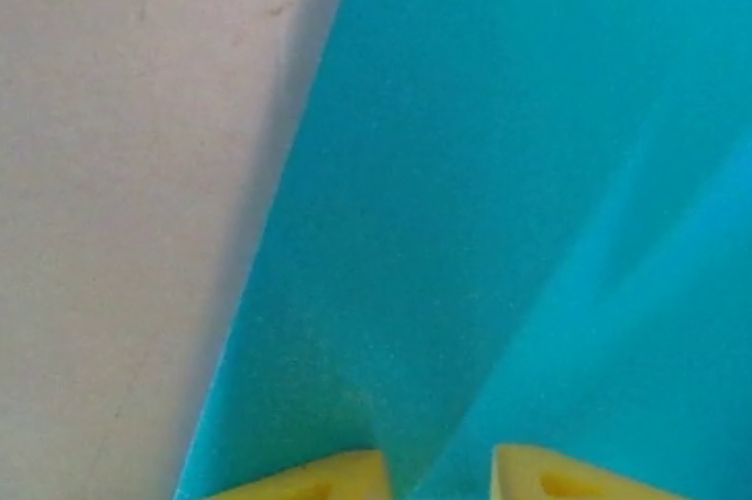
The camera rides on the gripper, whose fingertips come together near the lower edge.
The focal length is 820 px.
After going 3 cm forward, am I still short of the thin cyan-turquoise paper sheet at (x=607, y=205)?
no
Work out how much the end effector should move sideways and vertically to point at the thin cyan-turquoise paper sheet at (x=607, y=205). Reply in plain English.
Move 2.0 cm to the right and 2.9 cm up.
